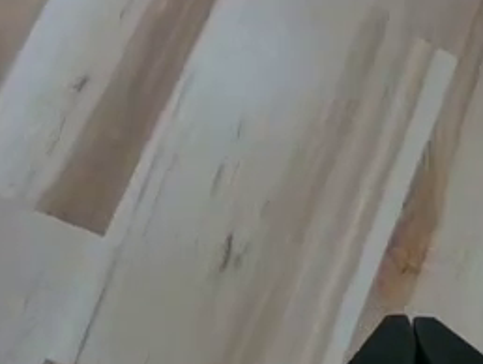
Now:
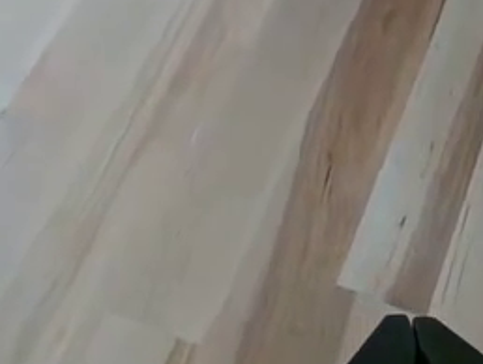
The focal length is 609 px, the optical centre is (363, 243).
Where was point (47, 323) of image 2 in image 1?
out of view
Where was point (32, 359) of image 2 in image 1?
out of view
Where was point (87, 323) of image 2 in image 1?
out of view
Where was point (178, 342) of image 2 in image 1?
out of view
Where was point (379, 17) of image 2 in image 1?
out of view
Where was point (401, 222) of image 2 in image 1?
[79, 85]
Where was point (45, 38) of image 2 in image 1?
out of view
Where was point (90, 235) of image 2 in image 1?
out of view
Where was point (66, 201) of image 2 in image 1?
out of view
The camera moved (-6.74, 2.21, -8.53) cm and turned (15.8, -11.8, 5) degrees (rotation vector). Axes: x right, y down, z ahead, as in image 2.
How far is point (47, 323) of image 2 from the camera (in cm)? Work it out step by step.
In image 1: out of view, so can't triangulate
Depth by eye ~ 25.8 cm
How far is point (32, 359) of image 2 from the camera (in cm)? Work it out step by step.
In image 1: out of view, so can't triangulate
Depth by eye ~ 25.2 cm
